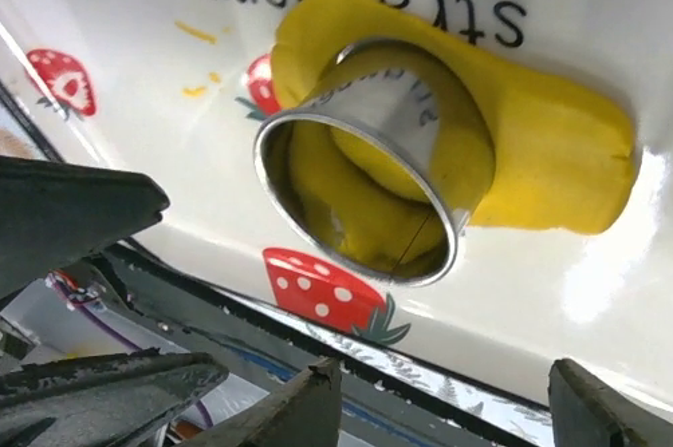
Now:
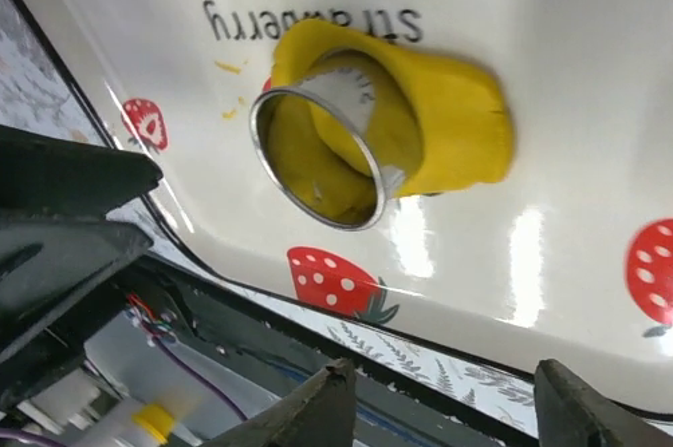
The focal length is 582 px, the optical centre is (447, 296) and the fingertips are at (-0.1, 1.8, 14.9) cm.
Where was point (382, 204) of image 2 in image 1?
[446, 265]
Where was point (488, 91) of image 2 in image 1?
[617, 134]
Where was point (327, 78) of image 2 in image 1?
[370, 88]
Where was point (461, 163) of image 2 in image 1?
[546, 204]
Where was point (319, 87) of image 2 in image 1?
[361, 106]
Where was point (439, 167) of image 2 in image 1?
[510, 202]
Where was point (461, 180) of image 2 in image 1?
[538, 221]
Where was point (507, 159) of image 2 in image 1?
[615, 212]
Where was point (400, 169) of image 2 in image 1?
[467, 210]
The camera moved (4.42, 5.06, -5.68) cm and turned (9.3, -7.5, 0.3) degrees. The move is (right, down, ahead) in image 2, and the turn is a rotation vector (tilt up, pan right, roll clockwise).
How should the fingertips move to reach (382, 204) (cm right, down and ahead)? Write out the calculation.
Match in image 1: (446, 265)
Lens distortion: small
Without the rotation = (446, 265) rotated by (-9.3, 7.5, -0.3) degrees = (523, 360)
Disparity in y = 360 - 204 = 156 px
Pixels from centre = 360 - 296 = 64 px
Depth = (focal length * move down - pixels from centre * move ahead) / disparity = (582 * 5.06 - 64 * (-5.68)) / 156 = (2944.92 - (-363.52)) / 156 = 3308.44 / 156 = 21.2 cm
Right of the camera = (x - centre x) * depth / focal length = (382 - 447) * 21.2 / 582 = -2.4 cm
Down from the camera = (y - centre y) * depth / focal length = (204 - 296) * 21.2 / 582 = -3.4 cm
Offset = (right, down, depth) - fingertips = (-2.4, -3.4, 21.2) - (-0.1, 1.8, 14.9) = (-2.3, -5.2, 6.3) cm
Would closing now pinch that exact spot? no
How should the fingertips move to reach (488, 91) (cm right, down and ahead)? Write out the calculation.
Match in image 1: (617, 134)
Lens distortion: small
Without the rotation = (617, 134) rotated by (-9.3, 7.5, -0.3) degrees = (696, 226)
Disparity in x = 696 - 488 = 208 px
Pixels from centre = 696 - 447 = 249 px
Depth = (focal length * move right - pixels from centre * move ahead) / disparity = (582 * 4.42 - 249 * (-5.68)) / 208 = (2572.44 - (-1414.32)) / 208 = 3986.76 / 208 = 19.2 cm
Right of the camera = (x - centre x) * depth / focal length = (488 - 447) * 19.2 / 582 = 1.4 cm
Down from the camera = (y - centre y) * depth / focal length = (91 - 296) * 19.2 / 582 = -6.8 cm
Offset = (right, down, depth) - fingertips = (1.4, -6.8, 19.2) - (-0.1, 1.8, 14.9) = (1.5, -8.6, 4.3) cm
Would closing now pinch that exact spot? no
